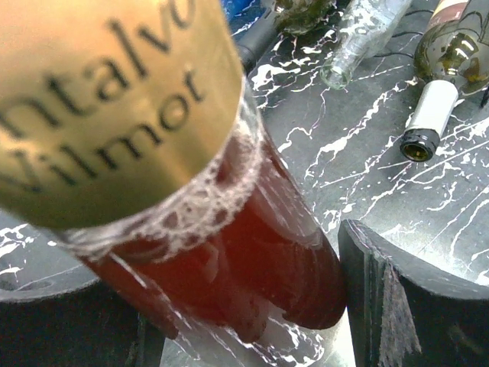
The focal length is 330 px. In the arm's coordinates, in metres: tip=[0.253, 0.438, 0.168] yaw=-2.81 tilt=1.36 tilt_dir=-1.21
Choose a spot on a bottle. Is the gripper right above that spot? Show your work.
Bottle: pixel (469, 28)
Spot straight below the gripper: (290, 290)
Offset right in the image ≈ 0.166 m
Offset up in the image ≈ 0.200 m
Image right, in the arm's axes = (cos(yaw), sin(yaw)) = (cos(-2.81), sin(-2.81)) = (-0.946, -0.326)
Image up, in the arm's axes = (-sin(yaw), cos(yaw)) = (0.326, -0.946)
Move = offset right × image right + offset up × image up = 0.166 × (-0.946, -0.326) + 0.200 × (0.326, -0.946) = (-0.092, -0.243) m
Goal = tip + move = (0.253, 0.438) + (-0.092, -0.243) = (0.161, 0.195) m
Distance to move = √((-0.092)² + (-0.243)²) = 0.260 m
Lined up (within 0.02 m)? 0.260 ≥ 0.02, so no
